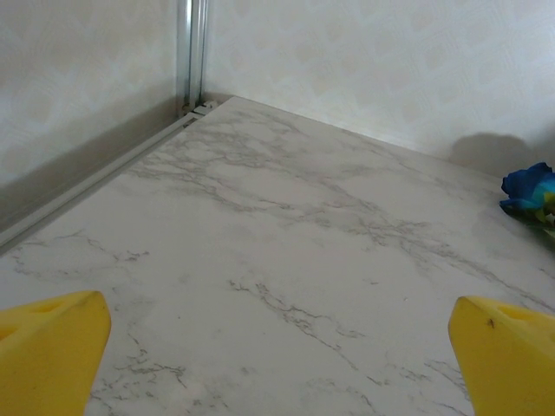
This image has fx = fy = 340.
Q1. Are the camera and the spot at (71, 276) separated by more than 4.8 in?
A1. yes

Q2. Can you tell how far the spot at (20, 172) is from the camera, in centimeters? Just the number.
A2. 30.0

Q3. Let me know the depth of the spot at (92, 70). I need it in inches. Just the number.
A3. 13.4

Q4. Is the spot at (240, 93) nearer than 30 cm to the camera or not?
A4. no

